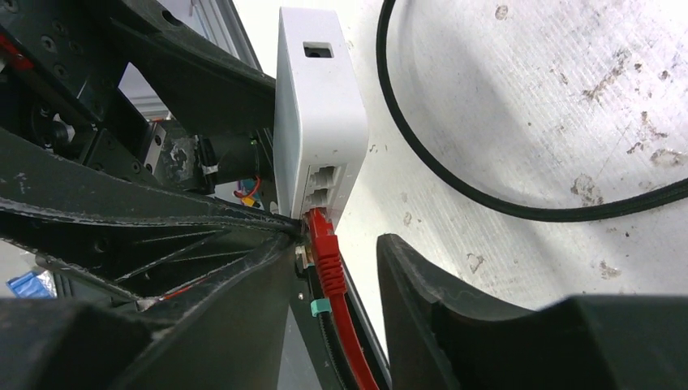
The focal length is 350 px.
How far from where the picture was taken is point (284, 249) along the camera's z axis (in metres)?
0.128

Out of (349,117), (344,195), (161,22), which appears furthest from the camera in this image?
(161,22)

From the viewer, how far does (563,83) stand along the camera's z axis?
16.2 centimetres

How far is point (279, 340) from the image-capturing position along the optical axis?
12.2 cm

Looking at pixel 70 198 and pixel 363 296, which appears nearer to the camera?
pixel 70 198

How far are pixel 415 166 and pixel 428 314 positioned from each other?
185 mm

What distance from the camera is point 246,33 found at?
43.5 centimetres

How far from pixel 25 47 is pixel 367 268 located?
26.9cm

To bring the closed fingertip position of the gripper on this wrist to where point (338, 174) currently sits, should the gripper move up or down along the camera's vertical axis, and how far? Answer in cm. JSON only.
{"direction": "up", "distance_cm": 2.5}

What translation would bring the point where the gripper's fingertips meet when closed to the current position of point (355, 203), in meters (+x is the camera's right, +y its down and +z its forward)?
(0.016, -0.010, 0.167)

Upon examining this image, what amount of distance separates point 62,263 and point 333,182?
9.6 centimetres

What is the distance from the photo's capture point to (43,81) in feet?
0.422

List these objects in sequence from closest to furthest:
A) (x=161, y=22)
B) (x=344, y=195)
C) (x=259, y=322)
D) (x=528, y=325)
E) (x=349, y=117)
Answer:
(x=528, y=325), (x=259, y=322), (x=349, y=117), (x=344, y=195), (x=161, y=22)

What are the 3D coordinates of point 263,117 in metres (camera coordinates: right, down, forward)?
(-0.044, -0.043, 0.196)

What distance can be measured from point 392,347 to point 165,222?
8.8 centimetres

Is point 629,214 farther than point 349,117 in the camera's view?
Yes

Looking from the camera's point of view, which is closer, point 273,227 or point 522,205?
point 273,227

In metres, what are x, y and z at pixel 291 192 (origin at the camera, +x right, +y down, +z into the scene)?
(-0.019, -0.001, 0.137)

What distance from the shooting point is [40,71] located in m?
0.125

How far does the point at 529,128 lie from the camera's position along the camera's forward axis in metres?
0.179

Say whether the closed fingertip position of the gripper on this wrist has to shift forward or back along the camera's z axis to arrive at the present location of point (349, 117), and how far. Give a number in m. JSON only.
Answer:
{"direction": "back", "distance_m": 0.037}

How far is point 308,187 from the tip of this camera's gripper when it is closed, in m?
0.031

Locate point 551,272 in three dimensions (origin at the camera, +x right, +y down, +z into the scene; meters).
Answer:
(0.111, 0.041, 0.184)

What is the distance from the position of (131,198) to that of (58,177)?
0.067 feet

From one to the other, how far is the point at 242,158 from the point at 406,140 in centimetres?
25.1

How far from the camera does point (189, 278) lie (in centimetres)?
15.7

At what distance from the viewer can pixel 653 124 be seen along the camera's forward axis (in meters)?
0.139
